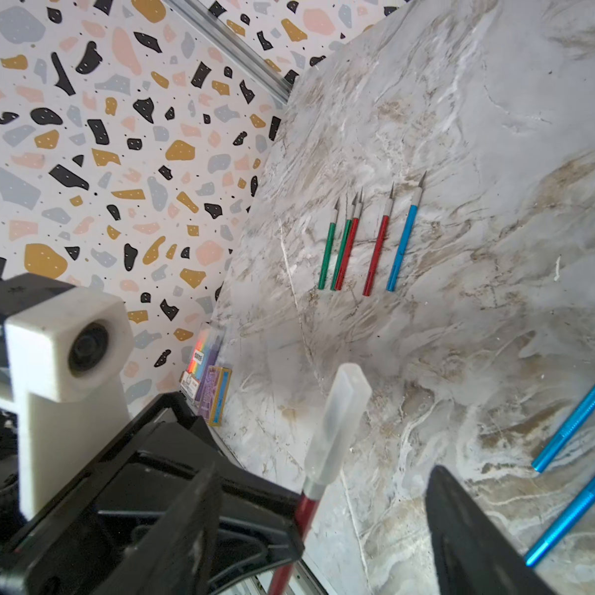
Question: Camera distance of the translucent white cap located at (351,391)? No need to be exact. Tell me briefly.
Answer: The translucent white cap located at (351,391) is at a depth of 0.10 meters.

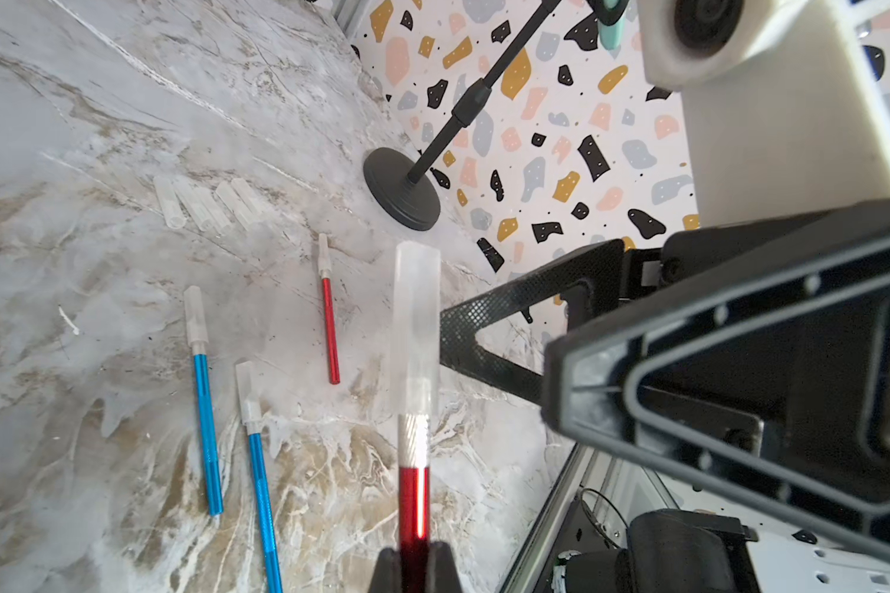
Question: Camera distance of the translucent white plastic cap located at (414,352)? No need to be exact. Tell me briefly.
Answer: The translucent white plastic cap located at (414,352) is at a depth of 0.10 meters.

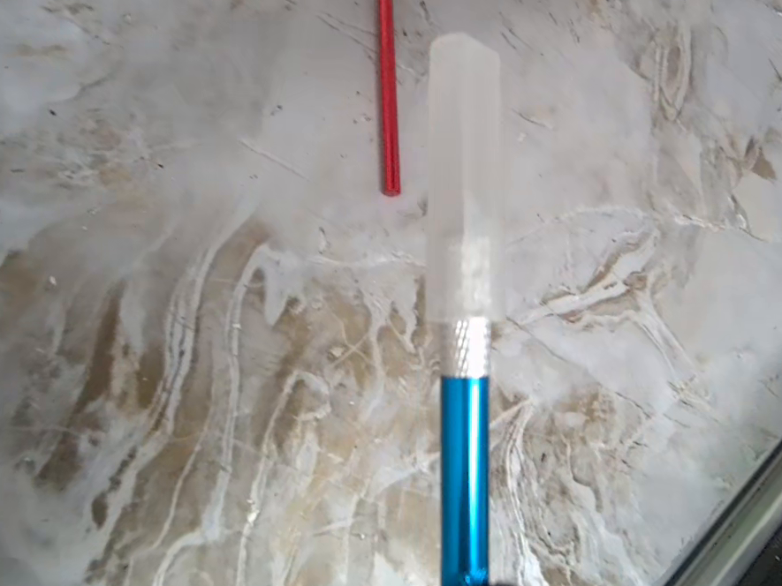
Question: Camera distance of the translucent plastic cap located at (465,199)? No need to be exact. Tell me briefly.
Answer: The translucent plastic cap located at (465,199) is at a depth of 0.09 meters.

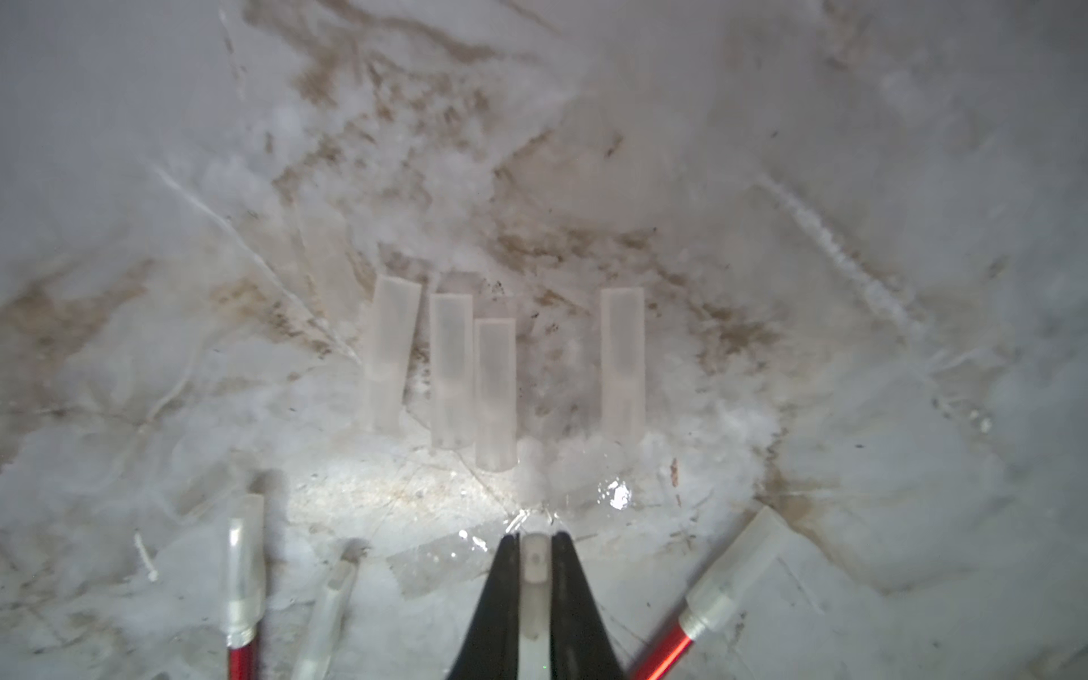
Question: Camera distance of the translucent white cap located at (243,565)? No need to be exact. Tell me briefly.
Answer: The translucent white cap located at (243,565) is at a depth of 0.12 meters.

